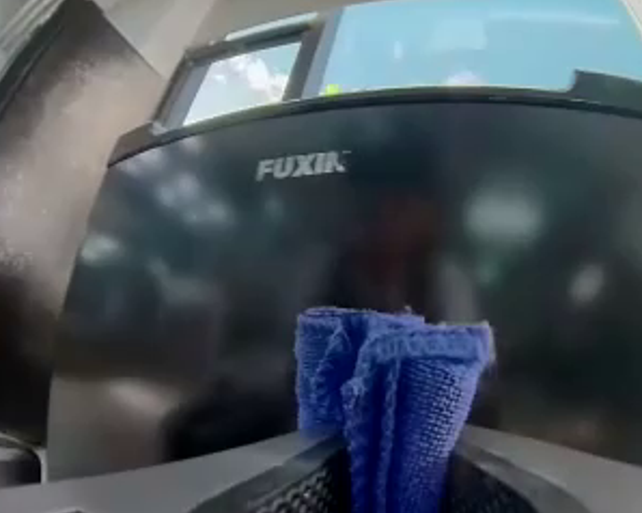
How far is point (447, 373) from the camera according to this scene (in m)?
0.072

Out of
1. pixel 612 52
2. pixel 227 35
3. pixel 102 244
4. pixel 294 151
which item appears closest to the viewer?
pixel 294 151

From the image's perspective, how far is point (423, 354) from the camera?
7.4cm

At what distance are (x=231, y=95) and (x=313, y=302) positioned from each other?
178.9cm

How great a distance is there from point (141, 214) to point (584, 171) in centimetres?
25.6

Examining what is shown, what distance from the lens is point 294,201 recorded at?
161 millimetres

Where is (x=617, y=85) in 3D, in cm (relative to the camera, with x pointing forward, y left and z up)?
(12.1, -16.0, 9.9)

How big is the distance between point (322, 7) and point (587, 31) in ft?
4.653

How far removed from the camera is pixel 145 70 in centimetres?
88.6

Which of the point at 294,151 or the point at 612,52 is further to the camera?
the point at 612,52

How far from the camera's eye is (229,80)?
1.695 meters

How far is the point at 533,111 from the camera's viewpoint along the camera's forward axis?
132mm

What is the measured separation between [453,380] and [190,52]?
2.351 m

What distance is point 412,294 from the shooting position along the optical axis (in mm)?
132

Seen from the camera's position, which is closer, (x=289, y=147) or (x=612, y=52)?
(x=289, y=147)

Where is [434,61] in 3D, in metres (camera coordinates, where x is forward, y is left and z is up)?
(1.340, -0.502, 0.939)

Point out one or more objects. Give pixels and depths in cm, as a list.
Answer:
- fridge (397, 255): 13.8 cm

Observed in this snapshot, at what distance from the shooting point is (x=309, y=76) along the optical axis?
4.472ft
